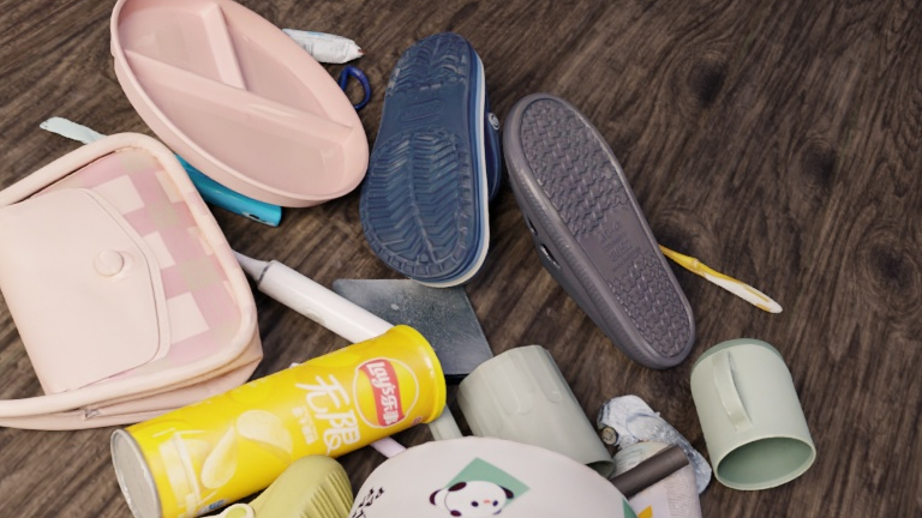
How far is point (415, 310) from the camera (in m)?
0.86
